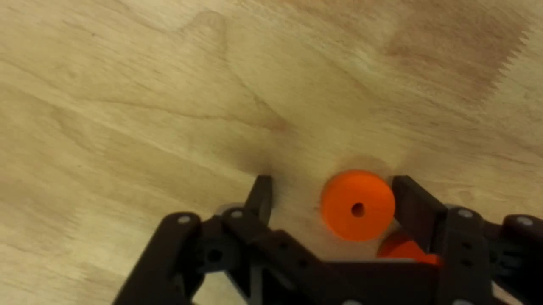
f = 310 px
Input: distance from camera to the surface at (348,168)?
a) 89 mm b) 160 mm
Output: b
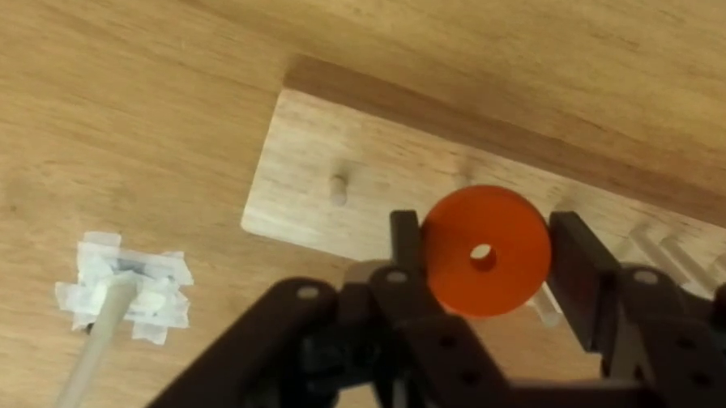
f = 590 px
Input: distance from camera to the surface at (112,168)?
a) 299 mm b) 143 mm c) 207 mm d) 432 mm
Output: c
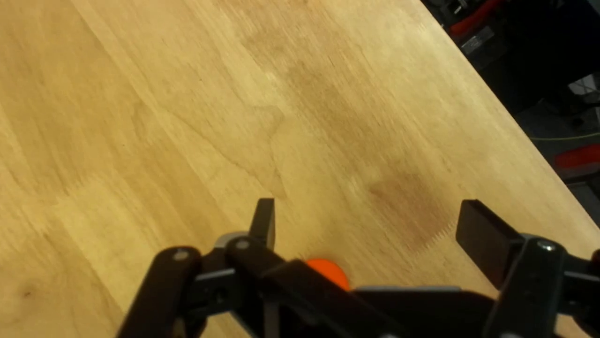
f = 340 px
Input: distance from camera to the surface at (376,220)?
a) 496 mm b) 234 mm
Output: b
